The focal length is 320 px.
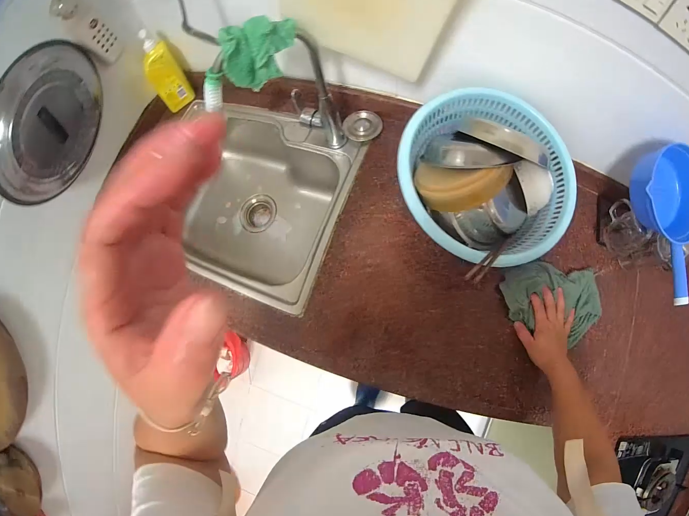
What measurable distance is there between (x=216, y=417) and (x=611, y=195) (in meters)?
0.824

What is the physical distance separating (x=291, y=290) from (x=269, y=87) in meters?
0.480

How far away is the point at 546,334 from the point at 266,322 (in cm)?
50.8

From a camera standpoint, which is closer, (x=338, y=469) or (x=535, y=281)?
(x=338, y=469)

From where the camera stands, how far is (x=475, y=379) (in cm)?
50.2

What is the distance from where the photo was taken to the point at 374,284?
0.566 m

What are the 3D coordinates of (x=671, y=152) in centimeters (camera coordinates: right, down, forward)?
(59.0, -20.1, 31.5)

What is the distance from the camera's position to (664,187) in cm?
34.5

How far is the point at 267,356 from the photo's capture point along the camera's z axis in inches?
50.45

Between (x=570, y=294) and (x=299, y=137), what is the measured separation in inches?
26.11

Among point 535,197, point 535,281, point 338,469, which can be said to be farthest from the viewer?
point 535,281

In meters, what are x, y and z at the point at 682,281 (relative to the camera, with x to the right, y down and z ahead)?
(0.542, 0.043, 0.287)

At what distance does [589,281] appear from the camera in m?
0.490

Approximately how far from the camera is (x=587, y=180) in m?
0.536

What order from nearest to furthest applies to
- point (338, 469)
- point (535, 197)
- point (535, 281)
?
point (338, 469), point (535, 197), point (535, 281)

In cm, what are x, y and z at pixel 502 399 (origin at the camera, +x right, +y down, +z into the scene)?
(27.7, 26.4, 48.1)

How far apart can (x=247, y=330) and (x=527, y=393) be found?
53.9 centimetres

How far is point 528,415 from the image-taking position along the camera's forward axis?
466 millimetres

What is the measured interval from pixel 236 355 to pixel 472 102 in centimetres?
113.6

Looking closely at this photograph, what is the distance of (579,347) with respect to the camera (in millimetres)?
476

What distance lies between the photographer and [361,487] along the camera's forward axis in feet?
0.666
